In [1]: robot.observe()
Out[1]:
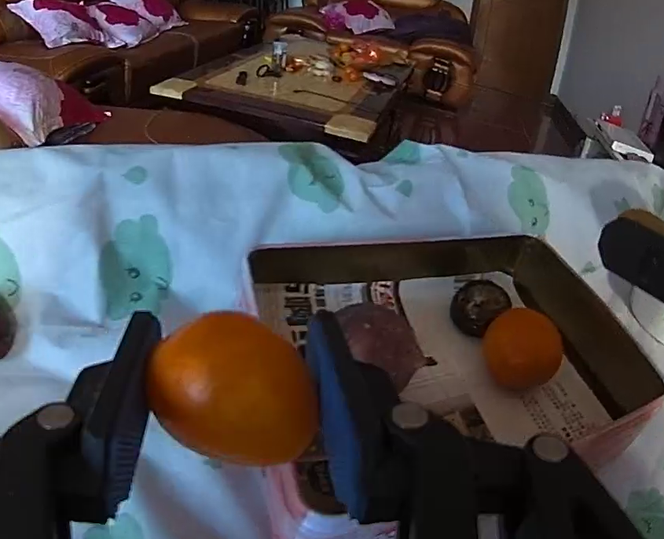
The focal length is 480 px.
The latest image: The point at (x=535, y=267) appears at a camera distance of 0.311 metres.
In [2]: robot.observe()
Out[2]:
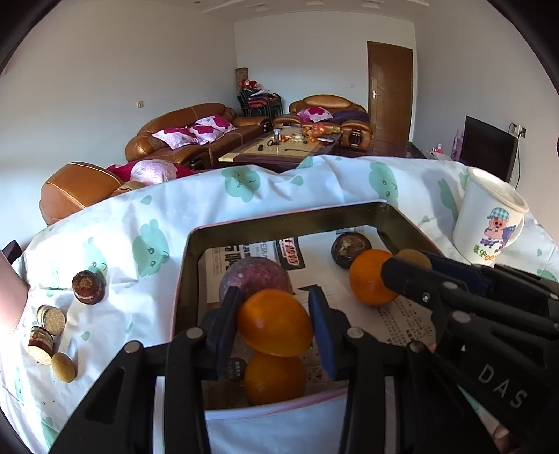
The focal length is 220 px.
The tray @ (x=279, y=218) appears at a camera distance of 0.191 metres.
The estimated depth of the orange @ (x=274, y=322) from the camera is 0.092 metres.
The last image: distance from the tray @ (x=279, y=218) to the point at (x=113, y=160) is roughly 2.570 metres
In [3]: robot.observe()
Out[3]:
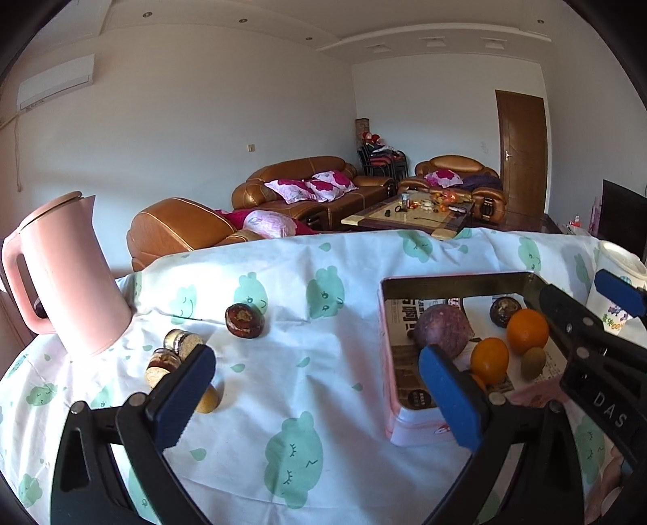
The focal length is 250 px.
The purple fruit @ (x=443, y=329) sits 0.167 metres from the camera.
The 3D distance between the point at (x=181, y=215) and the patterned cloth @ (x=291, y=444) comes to 1.210 metres.
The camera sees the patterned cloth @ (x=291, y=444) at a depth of 0.140 metres.
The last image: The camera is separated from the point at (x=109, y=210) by 1.489 metres.
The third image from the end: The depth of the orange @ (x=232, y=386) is 0.095 metres.
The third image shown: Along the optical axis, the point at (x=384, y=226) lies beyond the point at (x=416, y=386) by 1.337 metres.
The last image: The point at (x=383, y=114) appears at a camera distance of 3.626 metres.
